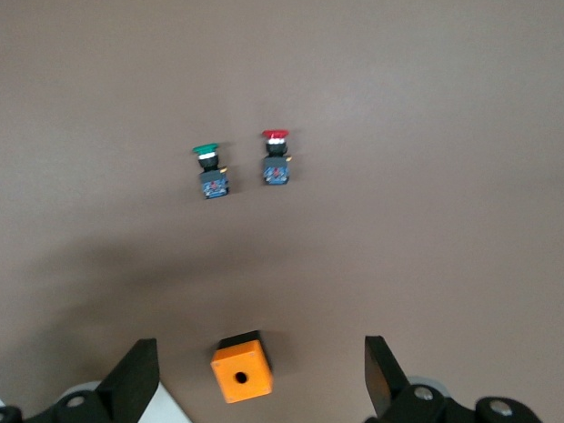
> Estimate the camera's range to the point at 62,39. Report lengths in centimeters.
51.8 cm.
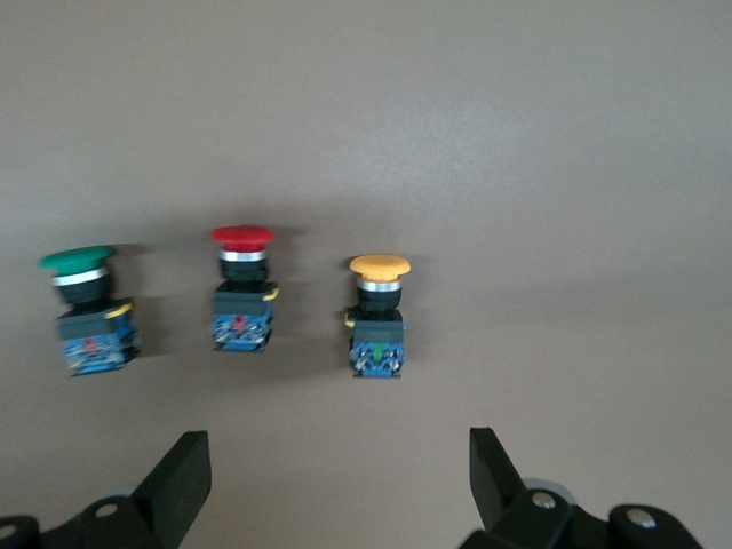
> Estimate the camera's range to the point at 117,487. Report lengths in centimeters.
33.3 cm.
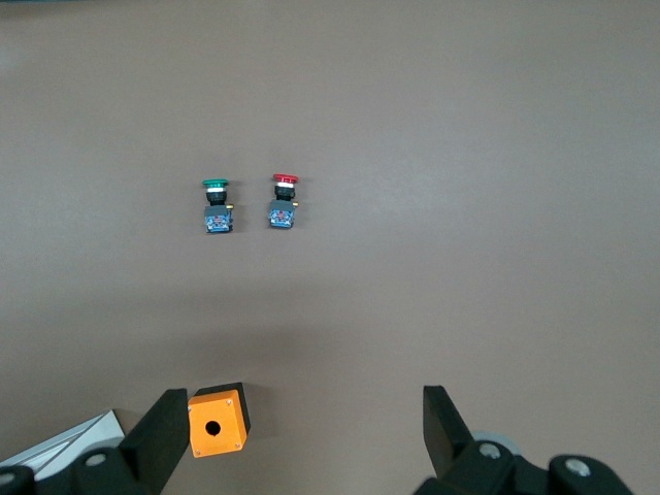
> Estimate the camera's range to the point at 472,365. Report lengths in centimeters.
63.2 cm.
